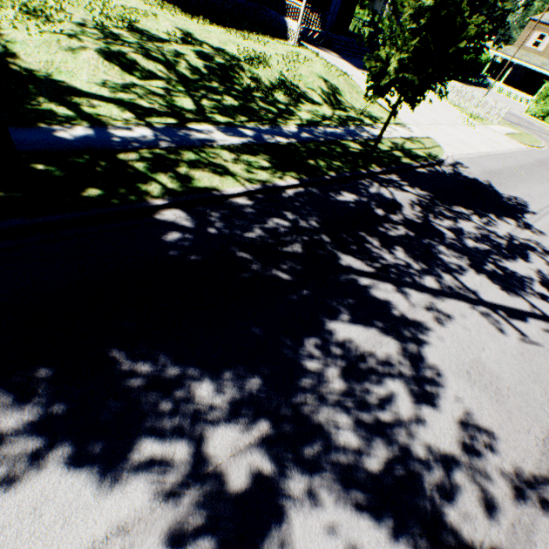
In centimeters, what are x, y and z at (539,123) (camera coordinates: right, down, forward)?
(2796, -1594, 2939)

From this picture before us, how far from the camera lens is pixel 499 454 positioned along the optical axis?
3.92 metres

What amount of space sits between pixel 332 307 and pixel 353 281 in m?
0.91

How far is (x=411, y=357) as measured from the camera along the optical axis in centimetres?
466

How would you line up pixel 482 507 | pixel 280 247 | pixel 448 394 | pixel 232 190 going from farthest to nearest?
pixel 232 190 > pixel 280 247 > pixel 448 394 > pixel 482 507

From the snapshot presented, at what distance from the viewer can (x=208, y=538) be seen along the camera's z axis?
2625mm

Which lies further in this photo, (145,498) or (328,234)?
(328,234)

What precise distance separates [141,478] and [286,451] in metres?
1.54

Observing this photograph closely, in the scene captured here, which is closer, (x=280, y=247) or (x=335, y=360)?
(x=335, y=360)

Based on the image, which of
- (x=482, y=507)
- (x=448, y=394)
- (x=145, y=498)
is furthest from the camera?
(x=448, y=394)

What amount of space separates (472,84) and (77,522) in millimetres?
55764

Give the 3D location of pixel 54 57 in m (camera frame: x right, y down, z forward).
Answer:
(-6.46, -6.35, 8.18)

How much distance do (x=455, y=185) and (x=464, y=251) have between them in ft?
15.4

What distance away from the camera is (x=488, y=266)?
729 centimetres

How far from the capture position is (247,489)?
9.65ft

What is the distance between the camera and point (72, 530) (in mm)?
2440

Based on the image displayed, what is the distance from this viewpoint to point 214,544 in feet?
8.56

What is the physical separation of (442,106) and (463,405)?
23.1 metres

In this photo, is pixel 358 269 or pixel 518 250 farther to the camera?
pixel 518 250

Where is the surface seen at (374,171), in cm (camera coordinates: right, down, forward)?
(332, -344, 928)

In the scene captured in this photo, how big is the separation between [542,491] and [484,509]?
107 cm

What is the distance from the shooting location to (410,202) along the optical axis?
865cm

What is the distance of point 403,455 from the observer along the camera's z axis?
3.58m
